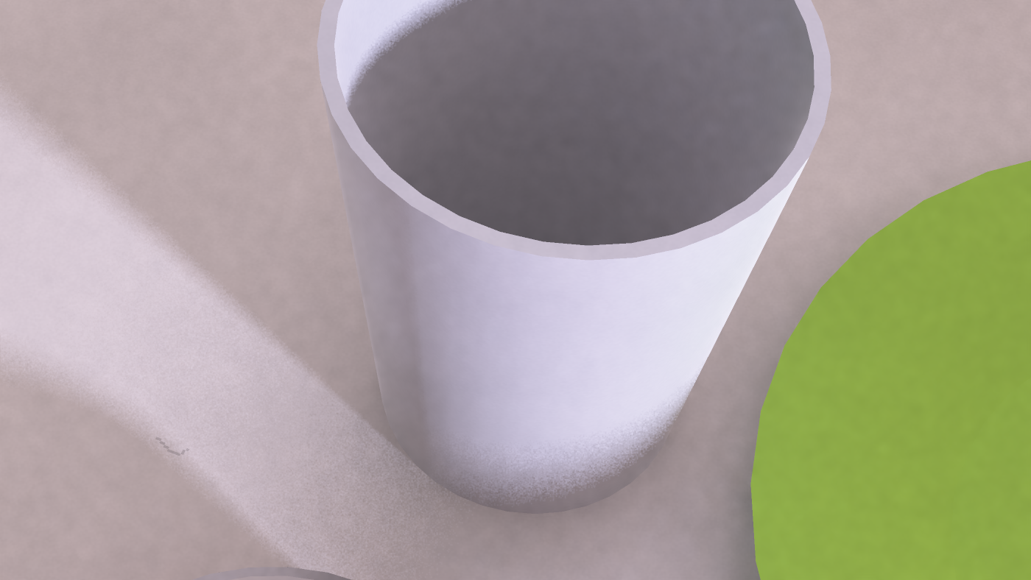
camera range to the cup at pixel [562, 160] - 490 mm
farther object (the spot at [386, 154] | the spot at [376, 191]) - the spot at [386, 154]
estimated depth of the spot at [967, 396] - 500 mm
